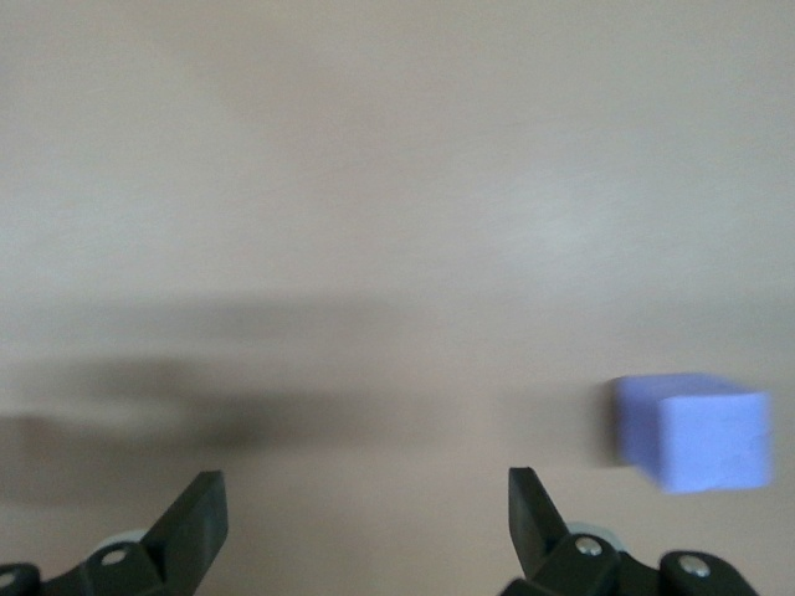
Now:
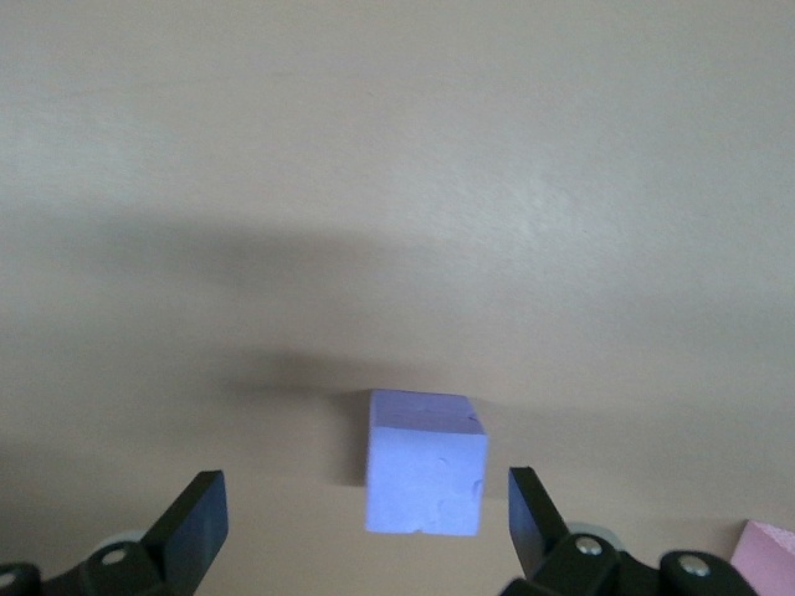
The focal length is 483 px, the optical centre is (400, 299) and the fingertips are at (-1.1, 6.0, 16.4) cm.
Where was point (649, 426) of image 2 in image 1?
out of view
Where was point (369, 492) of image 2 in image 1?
[667, 458]
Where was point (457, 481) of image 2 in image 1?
[739, 438]
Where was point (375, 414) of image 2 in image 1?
[636, 395]
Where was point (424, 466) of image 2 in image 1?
[709, 428]
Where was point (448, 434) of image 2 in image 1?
[723, 397]
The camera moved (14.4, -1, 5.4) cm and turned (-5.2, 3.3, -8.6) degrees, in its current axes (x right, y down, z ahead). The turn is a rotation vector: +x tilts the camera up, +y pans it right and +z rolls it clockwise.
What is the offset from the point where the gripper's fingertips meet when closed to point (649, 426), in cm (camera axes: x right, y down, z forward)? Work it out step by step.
Match in image 1: out of view, so can't triangulate
Estimated depth ≈ 30.6 cm
Right of the camera = (x − centre x) × depth / focal length = (649 − 400) × 30.6 / 483 = 15.8 cm
Down from the camera = (y − centre y) × depth / focal length = (426 − 299) × 30.6 / 483 = 8.0 cm
From the fingertips = (right, down, depth) − fingertips = (15.8, 8.0, 30.6) − (-1.1, 6.0, 16.4) = (16.9, 2.0, 14.2) cm
Between the fingers? no
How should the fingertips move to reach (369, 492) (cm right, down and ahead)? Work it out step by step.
Match in image 1: (667, 458)
Lens distortion: small
Without the rotation = (667, 458) rotated by (5.2, -3.3, 8.6) degrees = (603, 441)
Shift in x = 603 − 369 = 234 px
Pixels from centre = 603 − 400 = 203 px
Depth = (focal length × move right − pixels from centre × move ahead) / shift = (483 × 14.4 − 203 × 5.4) / 234 = (6955.2 − 1096.2) / 234 = 5859 / 234 = 25.0 cm
Right of the camera = (x − centre x) × depth / focal length = (369 − 400) × 25.0 / 483 = -1.6 cm
Down from the camera = (y − centre y) × depth / focal length = (492 − 299) × 25.0 / 483 = 10.0 cm
From the fingertips = (right, down, depth) − fingertips = (-1.6, 10.0, 25.0) − (-1.1, 6.0, 16.4) = (-0.5, 4.0, 8.6) cm
Between the fingers? no
